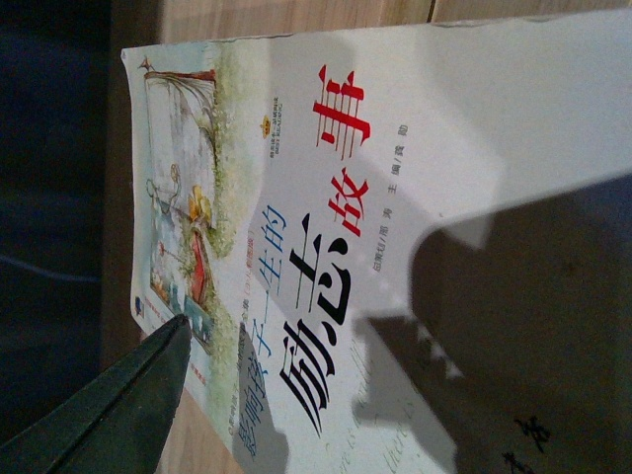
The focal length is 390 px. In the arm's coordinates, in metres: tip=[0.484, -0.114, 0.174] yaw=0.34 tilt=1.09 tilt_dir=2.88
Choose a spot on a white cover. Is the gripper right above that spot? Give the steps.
White cover: at (415, 178)
Spot straight below the gripper: (346, 329)
Error right in the picture ≈ 0.028 m
Error up in the picture ≈ 0.035 m
Picture right, in the arm's axes = (cos(yaw), sin(yaw)) = (cos(0.34), sin(0.34)) = (0.943, 0.333)
Picture up, in the arm's axes = (-sin(yaw), cos(yaw)) = (-0.333, 0.943)
Move = error right × picture right + error up × picture up = 0.028 × (0.943, 0.333) + 0.035 × (-0.333, 0.943) = (0.015, 0.042) m
Goal = tip + move = (0.484, -0.114) + (0.015, 0.042) = (0.499, -0.072) m
Length of the move = √(0.015² + 0.042²) = 0.045 m
Lined up (within 0.02 m)? 0.045 ≥ 0.02, so no
